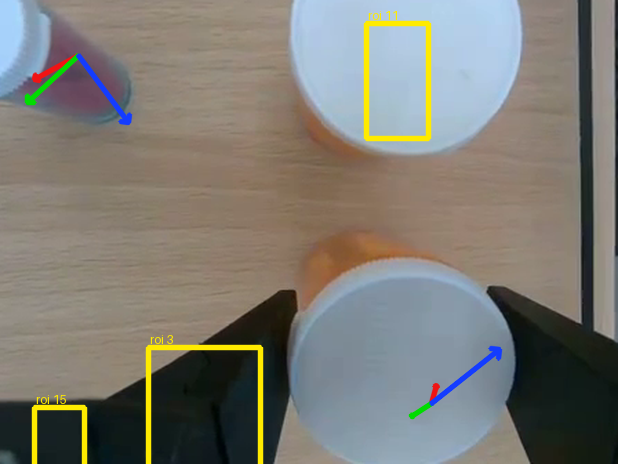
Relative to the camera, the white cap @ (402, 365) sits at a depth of 0.078 m.
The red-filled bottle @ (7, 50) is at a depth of 0.083 m.
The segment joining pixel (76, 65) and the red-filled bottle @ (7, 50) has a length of 0.023 m.
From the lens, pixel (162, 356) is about 0.151 m away.
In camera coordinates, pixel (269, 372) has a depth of 0.084 m.
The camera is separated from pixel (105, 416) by 0.039 m.
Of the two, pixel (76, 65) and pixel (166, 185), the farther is pixel (166, 185).
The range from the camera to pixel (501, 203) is 0.154 m.
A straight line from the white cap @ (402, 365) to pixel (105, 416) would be 0.052 m long.
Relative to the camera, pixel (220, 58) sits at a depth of 0.141 m.
